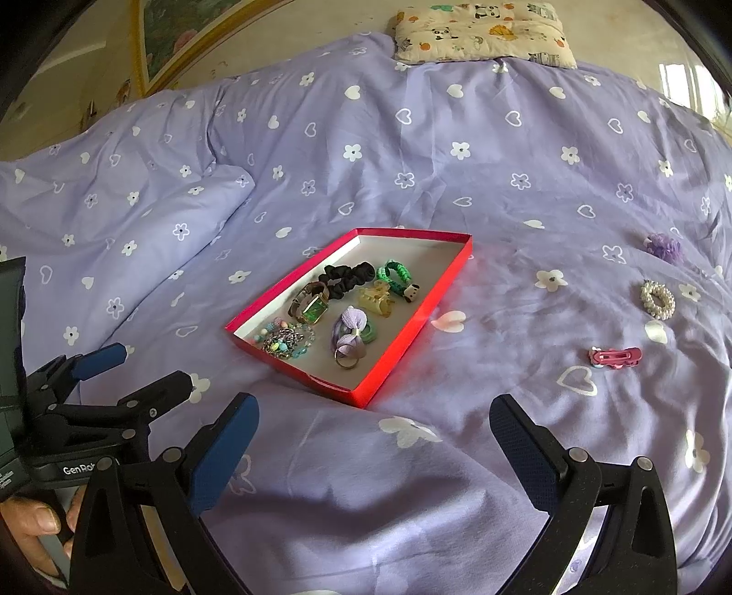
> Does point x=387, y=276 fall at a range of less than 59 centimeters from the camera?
Yes.
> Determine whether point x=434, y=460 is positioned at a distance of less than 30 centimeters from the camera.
Yes.
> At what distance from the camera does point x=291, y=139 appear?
60.4 centimeters.
